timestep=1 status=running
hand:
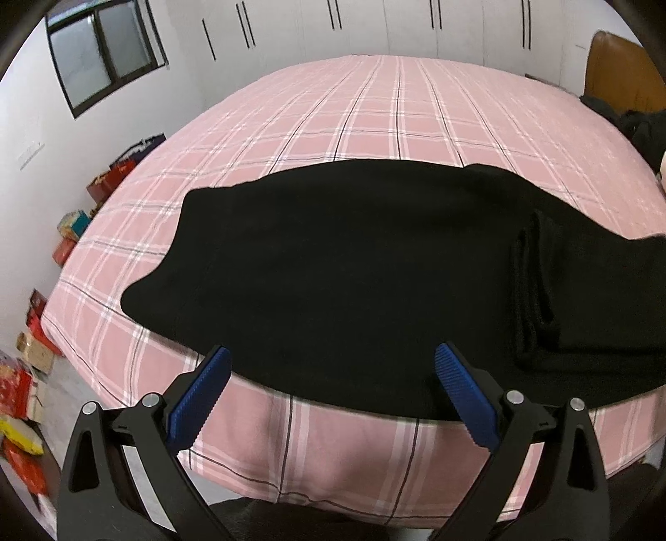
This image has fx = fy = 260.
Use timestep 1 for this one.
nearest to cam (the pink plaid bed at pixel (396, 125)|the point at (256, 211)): the point at (256, 211)
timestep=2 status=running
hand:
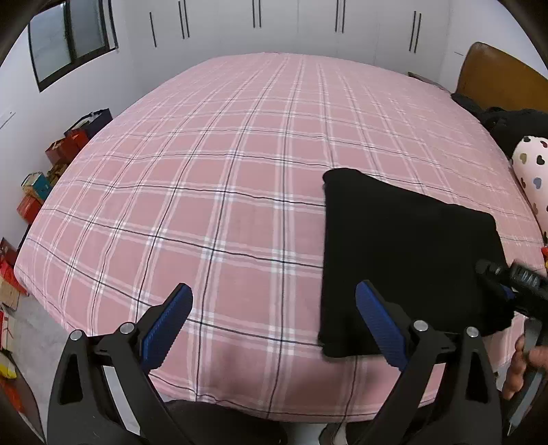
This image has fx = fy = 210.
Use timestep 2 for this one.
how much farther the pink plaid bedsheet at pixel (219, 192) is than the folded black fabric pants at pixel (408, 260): 0.101 meters
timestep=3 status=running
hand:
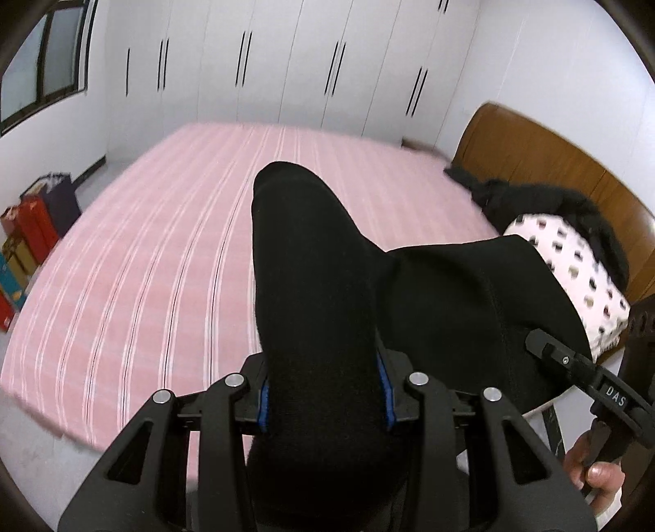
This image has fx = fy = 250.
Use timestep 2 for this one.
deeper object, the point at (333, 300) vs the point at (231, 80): the point at (231, 80)
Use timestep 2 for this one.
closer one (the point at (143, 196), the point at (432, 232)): the point at (432, 232)
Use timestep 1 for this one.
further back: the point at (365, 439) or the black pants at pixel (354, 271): the black pants at pixel (354, 271)
